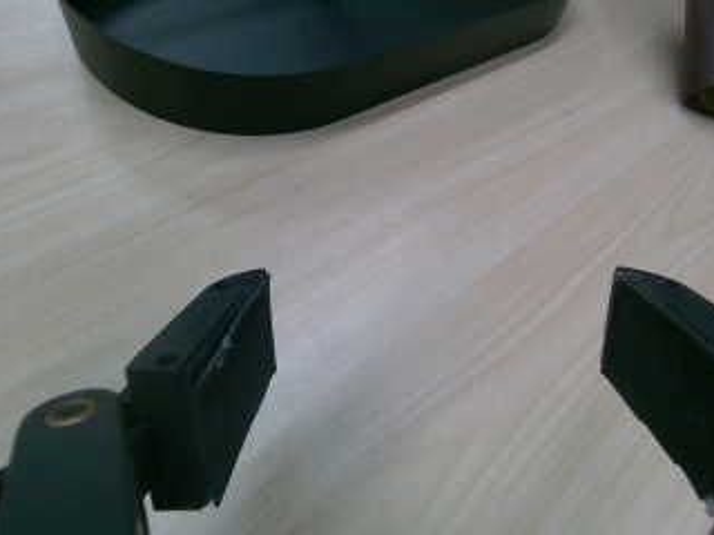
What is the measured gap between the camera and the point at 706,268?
0.651 feet

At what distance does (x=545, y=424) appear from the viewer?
0.151 m

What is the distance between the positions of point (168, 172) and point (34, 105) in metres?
0.059

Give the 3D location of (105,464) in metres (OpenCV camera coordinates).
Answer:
(-0.028, 0.022, 0.056)

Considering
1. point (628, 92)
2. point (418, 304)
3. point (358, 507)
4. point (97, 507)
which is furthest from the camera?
point (628, 92)

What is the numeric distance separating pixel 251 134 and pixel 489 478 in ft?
0.508

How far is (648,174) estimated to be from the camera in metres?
0.227

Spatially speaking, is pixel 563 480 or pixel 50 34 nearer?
pixel 563 480

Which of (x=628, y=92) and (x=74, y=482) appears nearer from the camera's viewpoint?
(x=74, y=482)

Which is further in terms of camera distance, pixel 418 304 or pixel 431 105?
pixel 431 105

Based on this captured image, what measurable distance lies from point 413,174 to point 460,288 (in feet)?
0.184

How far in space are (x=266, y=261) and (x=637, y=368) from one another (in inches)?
4.76

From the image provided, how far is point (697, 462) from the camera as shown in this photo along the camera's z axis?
0.229ft

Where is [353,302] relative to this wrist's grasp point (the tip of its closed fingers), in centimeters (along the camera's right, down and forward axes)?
(-1.9, 0.4, 5.4)

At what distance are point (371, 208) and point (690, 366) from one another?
0.133m

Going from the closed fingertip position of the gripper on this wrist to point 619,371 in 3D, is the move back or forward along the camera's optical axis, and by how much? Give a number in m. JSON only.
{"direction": "back", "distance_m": 0.022}

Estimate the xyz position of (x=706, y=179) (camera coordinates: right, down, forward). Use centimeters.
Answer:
(17.8, -4.5, 23.2)

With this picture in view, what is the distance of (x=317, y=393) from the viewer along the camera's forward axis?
14.8cm

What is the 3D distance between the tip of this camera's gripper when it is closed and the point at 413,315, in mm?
55

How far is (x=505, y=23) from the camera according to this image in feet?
0.799

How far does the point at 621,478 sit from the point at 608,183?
13.4 cm

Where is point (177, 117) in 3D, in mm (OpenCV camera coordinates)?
(-70, -59, 195)

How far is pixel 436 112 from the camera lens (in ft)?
0.743

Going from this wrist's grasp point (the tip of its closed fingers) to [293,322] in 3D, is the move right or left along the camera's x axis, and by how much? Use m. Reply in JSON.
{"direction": "left", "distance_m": 0.038}

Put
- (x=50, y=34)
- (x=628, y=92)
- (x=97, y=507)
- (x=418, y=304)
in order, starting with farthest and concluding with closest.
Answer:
(x=628, y=92) → (x=50, y=34) → (x=418, y=304) → (x=97, y=507)

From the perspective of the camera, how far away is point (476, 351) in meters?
0.162

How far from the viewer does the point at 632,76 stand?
27.2 cm
